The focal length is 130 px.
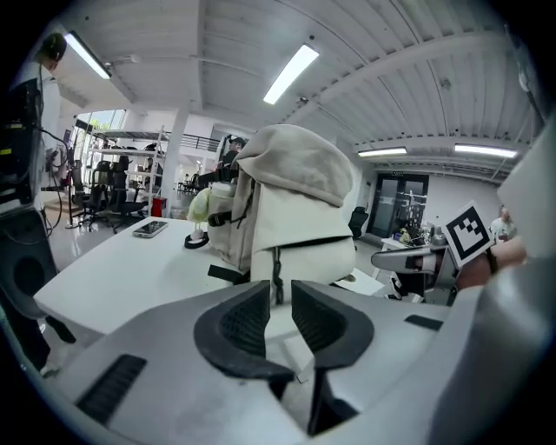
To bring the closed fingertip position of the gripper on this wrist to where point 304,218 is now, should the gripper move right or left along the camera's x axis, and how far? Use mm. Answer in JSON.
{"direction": "right", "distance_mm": 43}

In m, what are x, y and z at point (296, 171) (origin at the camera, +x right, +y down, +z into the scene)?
(0.035, -0.095, 0.249)

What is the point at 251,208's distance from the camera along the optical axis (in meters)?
0.246

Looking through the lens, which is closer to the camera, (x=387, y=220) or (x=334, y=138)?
(x=334, y=138)

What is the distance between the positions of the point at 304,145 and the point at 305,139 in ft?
0.040

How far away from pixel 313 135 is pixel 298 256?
0.768ft

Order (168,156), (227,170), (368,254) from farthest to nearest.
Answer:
(368,254)
(168,156)
(227,170)

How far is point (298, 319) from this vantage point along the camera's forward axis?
0.097 m

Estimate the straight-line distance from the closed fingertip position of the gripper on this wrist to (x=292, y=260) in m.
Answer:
0.094

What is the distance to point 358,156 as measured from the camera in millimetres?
3437

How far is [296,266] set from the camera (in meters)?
0.202

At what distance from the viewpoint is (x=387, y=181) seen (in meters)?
4.032

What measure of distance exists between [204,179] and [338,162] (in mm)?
324

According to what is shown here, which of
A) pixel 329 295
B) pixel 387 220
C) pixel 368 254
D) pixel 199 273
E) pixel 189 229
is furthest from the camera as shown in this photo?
pixel 387 220

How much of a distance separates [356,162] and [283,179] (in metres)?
4.450

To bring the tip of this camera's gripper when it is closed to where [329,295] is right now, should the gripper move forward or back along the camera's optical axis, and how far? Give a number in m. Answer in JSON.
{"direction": "back", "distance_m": 0.033}

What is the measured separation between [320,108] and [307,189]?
113.75 inches

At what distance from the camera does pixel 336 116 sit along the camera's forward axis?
2276 millimetres

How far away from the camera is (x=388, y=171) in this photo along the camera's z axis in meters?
3.852

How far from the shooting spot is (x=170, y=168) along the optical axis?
92.92 inches

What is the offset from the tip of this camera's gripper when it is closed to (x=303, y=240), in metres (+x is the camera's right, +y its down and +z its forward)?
(0.036, -0.017, 0.117)

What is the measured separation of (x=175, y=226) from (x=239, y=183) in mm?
414

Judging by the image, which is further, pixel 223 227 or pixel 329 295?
pixel 223 227

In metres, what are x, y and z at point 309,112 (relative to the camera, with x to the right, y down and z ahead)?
(0.600, -2.091, 2.107)

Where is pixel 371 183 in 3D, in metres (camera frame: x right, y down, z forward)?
(3.401, -1.320, 4.163)

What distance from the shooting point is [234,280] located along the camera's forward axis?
252 mm

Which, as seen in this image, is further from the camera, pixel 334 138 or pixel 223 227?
pixel 334 138
